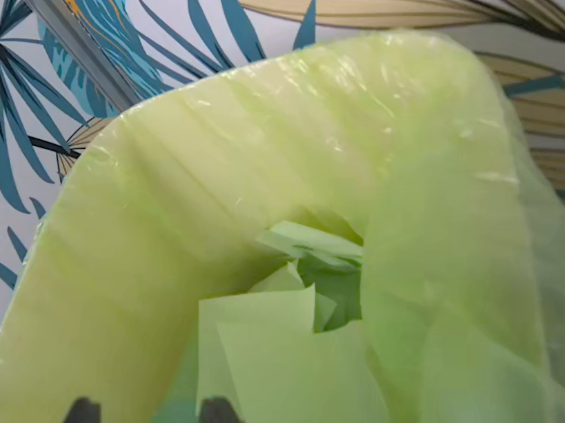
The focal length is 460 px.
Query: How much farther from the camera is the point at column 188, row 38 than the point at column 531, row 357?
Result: 338 millimetres
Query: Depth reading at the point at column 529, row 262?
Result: 143 millimetres
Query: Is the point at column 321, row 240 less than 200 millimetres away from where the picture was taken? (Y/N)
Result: N
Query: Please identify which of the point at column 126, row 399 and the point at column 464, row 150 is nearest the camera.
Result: the point at column 464, row 150
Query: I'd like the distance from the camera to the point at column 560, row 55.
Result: 311 millimetres
